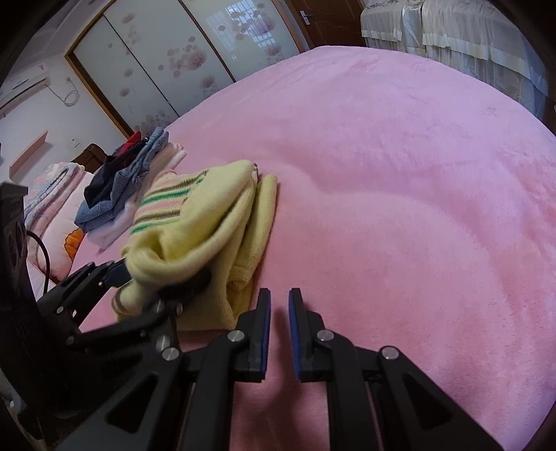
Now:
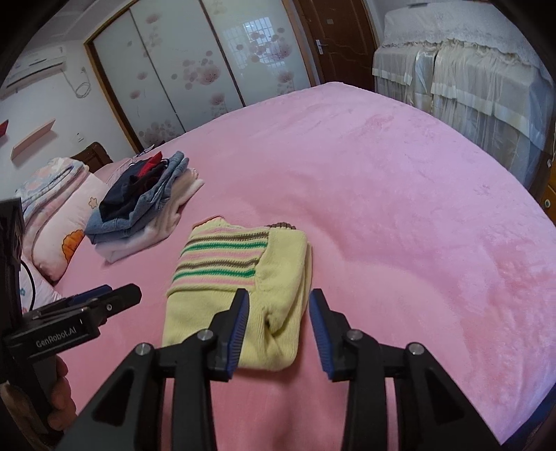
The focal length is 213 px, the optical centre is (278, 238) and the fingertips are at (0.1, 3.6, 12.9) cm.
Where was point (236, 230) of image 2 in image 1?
[181, 178]
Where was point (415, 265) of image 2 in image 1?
[413, 187]
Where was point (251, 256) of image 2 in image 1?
[187, 198]
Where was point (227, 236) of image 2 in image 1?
[170, 186]
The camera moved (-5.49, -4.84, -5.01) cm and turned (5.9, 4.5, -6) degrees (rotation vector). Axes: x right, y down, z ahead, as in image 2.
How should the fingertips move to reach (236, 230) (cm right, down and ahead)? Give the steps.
Match in image 1: (181, 178)
Lens distortion: too large to triangulate
Estimated depth ≈ 27.5 cm
Right of the camera = (x − centre x) × depth / focal length = (236 − 278) × 27.5 / 213 = -5.4 cm
Down from the camera = (y − centre y) × depth / focal length = (230 − 238) × 27.5 / 213 = -1.0 cm
Offset = (right, down, depth) − fingertips = (-5.4, -1.0, 27.5) − (0.1, 3.6, 12.9) = (-5.5, -4.6, 14.6) cm
Between the fingers? no
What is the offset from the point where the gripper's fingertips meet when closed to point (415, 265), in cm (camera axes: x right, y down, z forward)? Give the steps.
Match in image 1: (413, 187)
Lens distortion: too large to triangulate
Estimated depth ≈ 20.9 cm
Right of the camera ≈ 15.8 cm
Down from the camera ≈ 3.2 cm
Offset = (right, down, depth) − fingertips = (15.8, 3.2, 20.9) − (0.1, 3.6, 12.9) = (15.7, -0.4, 8.0) cm
Between the fingers? no
